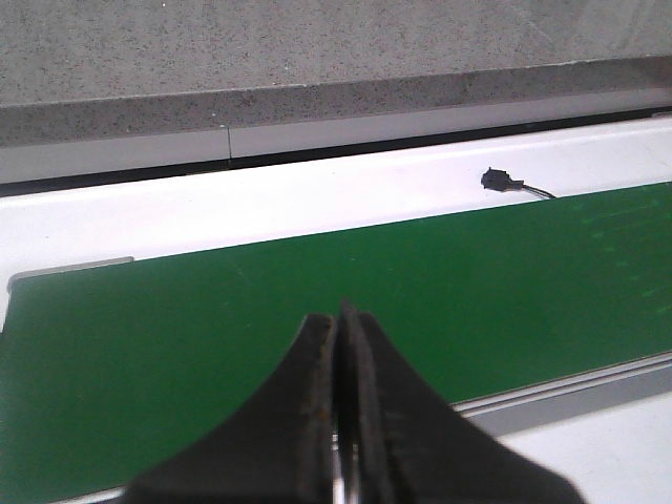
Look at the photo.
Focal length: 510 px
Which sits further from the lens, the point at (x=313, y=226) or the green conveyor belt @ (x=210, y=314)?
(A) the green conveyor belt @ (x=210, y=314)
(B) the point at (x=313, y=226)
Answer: B
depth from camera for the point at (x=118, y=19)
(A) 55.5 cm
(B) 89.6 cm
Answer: A
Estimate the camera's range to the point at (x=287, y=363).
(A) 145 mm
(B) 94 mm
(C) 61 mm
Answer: B
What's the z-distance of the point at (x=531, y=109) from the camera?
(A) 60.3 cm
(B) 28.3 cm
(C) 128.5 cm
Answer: A
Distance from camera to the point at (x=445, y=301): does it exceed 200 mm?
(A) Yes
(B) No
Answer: A
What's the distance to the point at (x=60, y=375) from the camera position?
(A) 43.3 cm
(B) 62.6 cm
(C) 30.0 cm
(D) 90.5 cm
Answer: C
